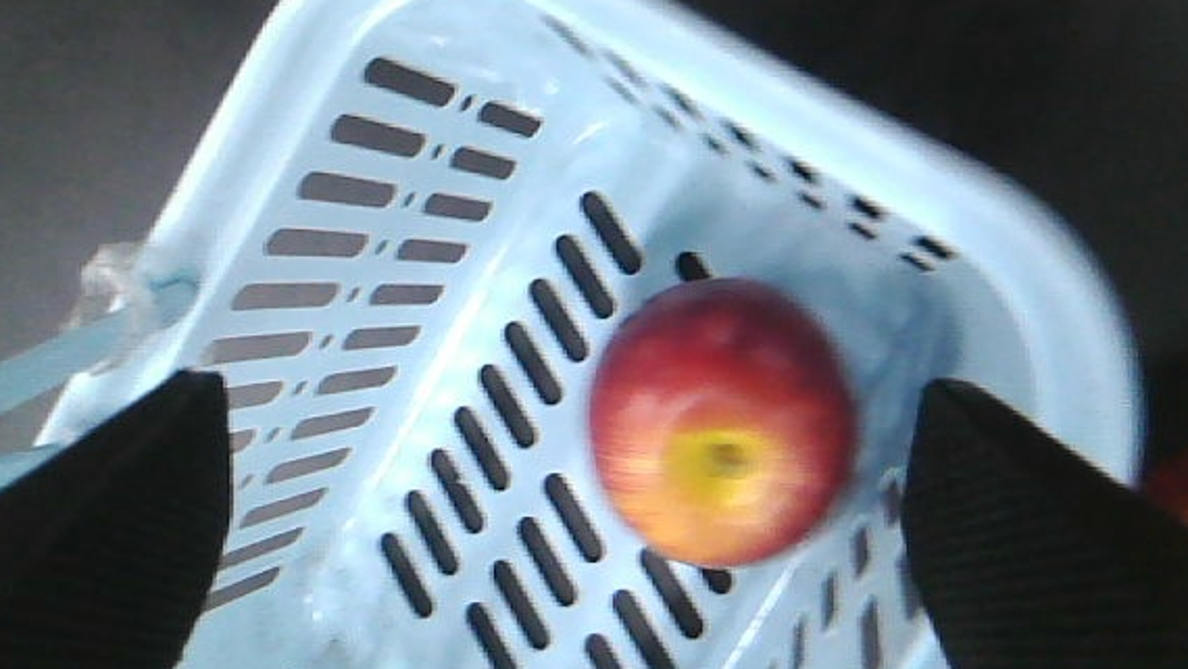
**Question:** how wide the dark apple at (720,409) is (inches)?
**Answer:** 3

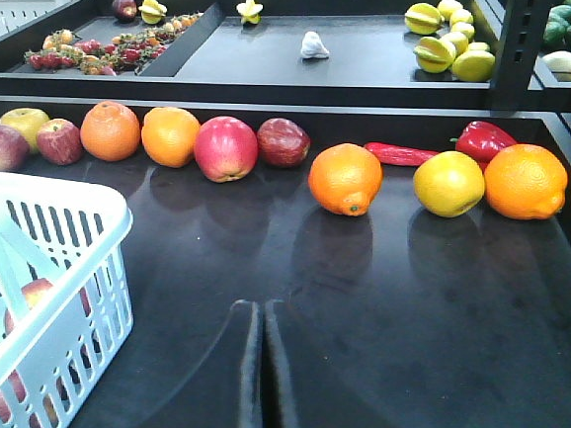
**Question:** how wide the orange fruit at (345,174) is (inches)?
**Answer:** 3

